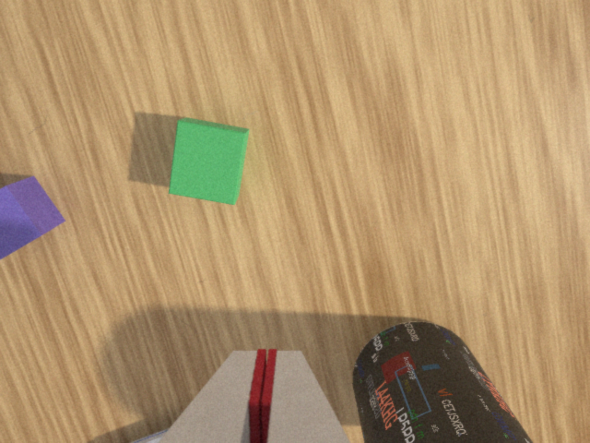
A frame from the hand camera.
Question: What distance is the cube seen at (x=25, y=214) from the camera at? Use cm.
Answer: Depth: 23.4 centimetres.

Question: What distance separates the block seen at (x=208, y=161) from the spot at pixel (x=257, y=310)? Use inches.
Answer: Around 3.4 inches.

